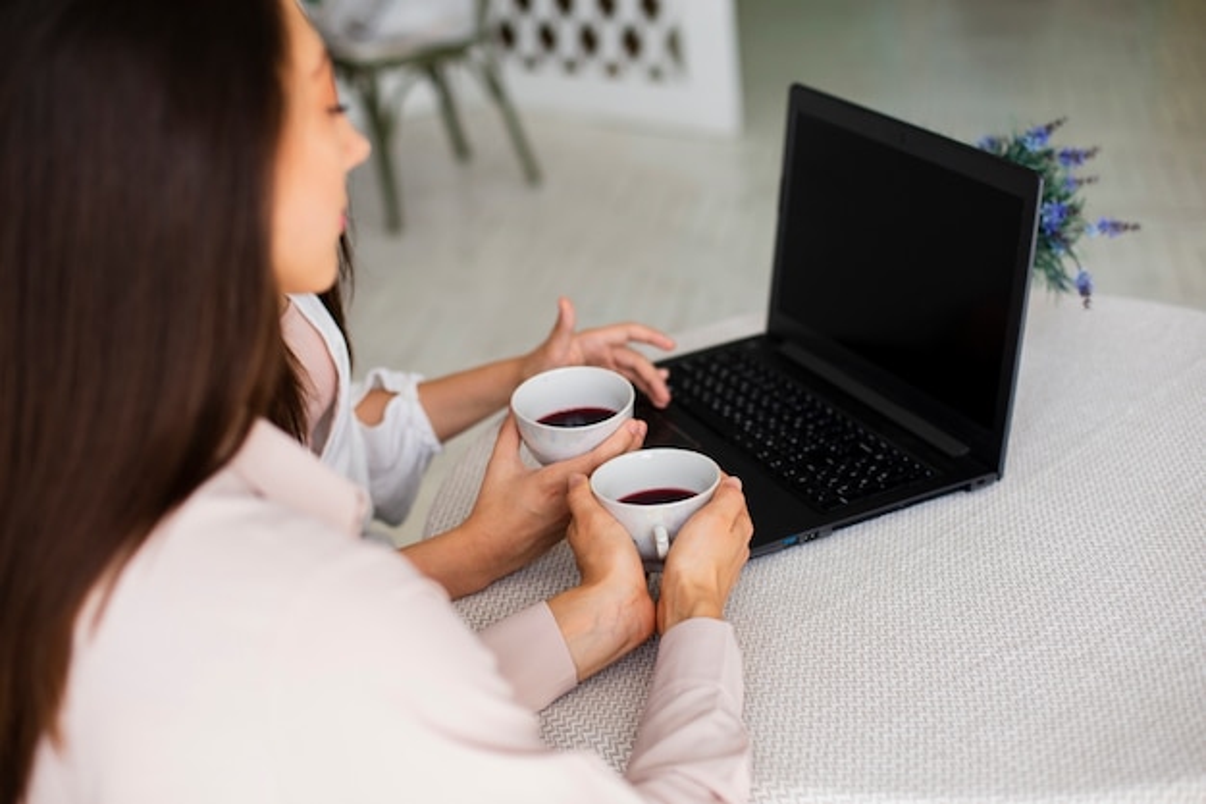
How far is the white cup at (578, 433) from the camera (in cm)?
127.1
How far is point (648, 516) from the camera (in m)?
1.119
